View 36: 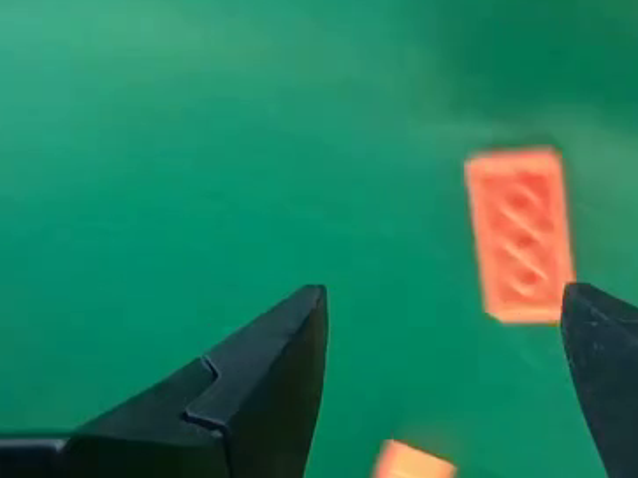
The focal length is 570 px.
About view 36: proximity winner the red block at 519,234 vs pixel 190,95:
red block at 519,234
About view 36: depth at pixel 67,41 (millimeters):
303
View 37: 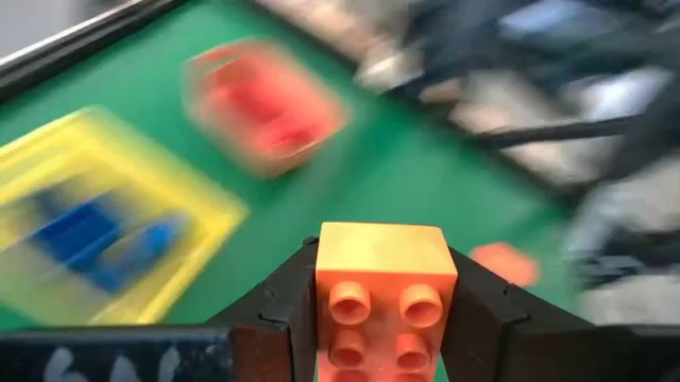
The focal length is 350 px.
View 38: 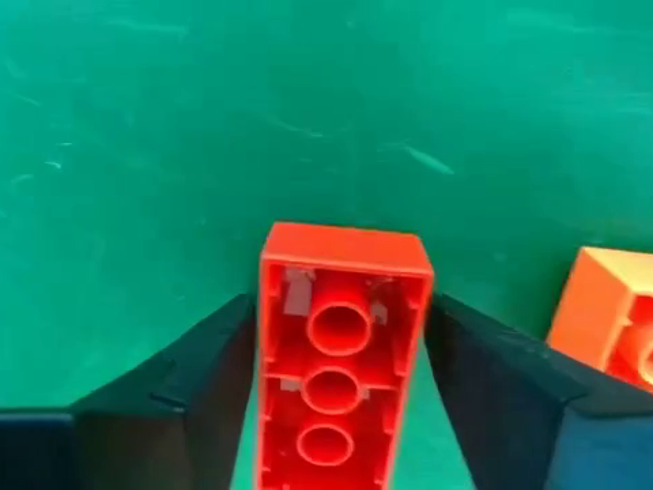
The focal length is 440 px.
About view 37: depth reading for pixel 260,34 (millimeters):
567
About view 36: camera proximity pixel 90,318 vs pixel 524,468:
pixel 524,468
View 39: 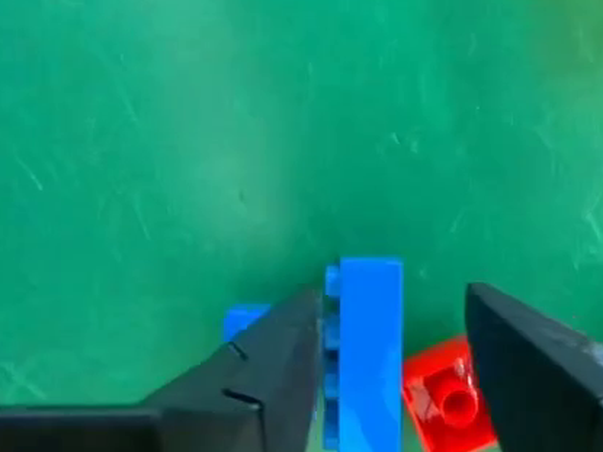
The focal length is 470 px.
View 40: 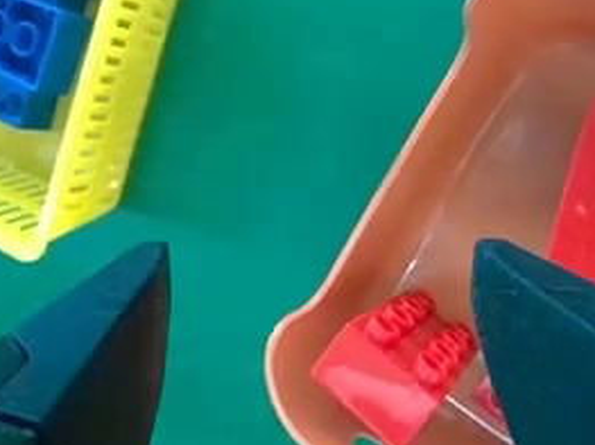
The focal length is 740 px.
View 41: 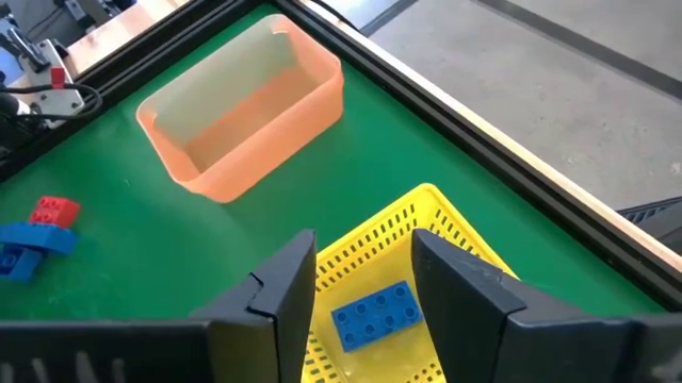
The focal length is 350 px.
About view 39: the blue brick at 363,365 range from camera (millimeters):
113
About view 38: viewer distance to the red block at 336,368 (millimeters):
95
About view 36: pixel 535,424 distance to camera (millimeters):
264
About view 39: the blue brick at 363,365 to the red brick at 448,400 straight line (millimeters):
57
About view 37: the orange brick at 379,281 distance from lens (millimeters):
76
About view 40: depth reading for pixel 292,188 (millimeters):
285
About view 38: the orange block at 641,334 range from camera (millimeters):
96
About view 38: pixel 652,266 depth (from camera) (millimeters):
101
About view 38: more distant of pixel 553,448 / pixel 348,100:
pixel 348,100
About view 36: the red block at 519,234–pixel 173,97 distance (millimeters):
176
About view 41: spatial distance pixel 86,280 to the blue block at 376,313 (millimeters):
300
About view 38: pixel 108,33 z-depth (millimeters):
92
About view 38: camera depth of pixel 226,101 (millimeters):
96
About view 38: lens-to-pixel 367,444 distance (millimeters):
108
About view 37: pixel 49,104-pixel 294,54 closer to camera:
pixel 49,104
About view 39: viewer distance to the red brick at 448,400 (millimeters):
153
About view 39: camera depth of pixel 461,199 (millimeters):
174
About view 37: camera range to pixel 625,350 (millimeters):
38
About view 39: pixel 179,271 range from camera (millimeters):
178
